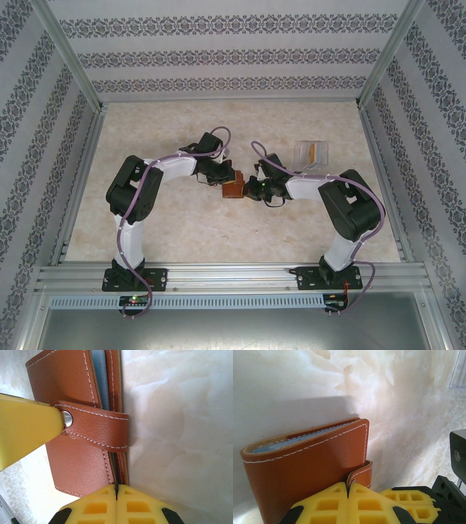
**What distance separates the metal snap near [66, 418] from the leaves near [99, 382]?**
2.8 cm.

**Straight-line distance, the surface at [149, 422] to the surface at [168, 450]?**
1.8 cm.

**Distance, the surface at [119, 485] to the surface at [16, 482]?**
33.1 cm.

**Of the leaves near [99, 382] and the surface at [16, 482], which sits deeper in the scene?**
The surface at [16, 482].

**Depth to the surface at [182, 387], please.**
6.3 cm.

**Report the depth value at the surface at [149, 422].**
7.7 cm.

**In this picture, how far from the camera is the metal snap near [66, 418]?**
8.5 cm.

